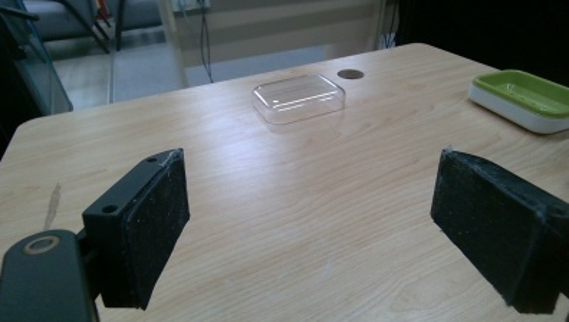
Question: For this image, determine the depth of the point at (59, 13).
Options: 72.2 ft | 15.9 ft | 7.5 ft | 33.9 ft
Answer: 7.5 ft

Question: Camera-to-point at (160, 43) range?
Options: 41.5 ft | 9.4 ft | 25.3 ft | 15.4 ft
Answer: 9.4 ft

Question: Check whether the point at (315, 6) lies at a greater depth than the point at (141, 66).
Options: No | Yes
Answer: No

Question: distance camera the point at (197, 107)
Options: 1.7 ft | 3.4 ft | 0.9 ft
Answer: 1.7 ft

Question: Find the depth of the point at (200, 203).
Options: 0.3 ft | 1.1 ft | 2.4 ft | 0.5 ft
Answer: 1.1 ft

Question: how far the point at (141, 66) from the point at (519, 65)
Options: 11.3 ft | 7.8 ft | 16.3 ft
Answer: 7.8 ft

